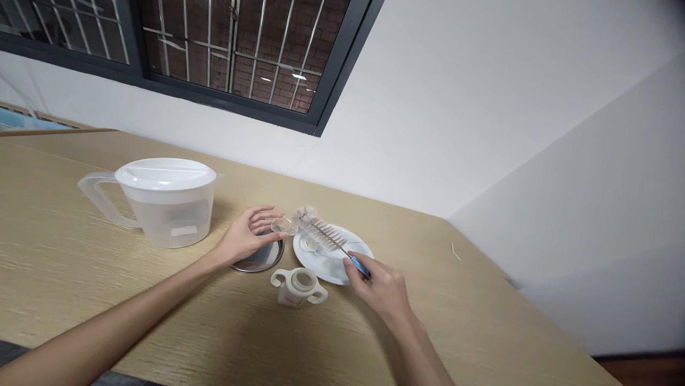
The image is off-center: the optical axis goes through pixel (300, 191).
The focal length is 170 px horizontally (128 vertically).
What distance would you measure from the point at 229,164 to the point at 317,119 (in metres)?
0.505

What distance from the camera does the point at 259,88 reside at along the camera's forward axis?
149.1 centimetres

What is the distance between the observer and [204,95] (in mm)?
698

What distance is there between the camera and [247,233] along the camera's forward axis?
0.280 metres

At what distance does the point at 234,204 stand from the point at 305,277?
15.69 inches

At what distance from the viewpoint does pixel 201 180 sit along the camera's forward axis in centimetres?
28.2

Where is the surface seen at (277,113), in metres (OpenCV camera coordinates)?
(-0.097, -0.447, 0.712)

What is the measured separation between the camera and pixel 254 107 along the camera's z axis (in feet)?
2.306

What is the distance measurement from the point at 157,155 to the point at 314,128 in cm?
80.3

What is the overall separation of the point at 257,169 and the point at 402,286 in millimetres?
781

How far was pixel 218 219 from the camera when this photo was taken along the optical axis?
18.45 inches

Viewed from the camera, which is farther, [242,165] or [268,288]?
[242,165]

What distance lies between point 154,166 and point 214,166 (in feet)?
1.778

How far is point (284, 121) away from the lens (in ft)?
2.386

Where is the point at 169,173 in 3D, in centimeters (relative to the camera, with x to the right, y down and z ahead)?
(-21.5, -4.1, 27.4)

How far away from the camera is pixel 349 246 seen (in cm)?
42.7

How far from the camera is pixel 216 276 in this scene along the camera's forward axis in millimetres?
320

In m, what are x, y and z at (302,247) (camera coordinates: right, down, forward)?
(0.006, 0.176, 0.404)

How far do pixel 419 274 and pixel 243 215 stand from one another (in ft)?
1.826
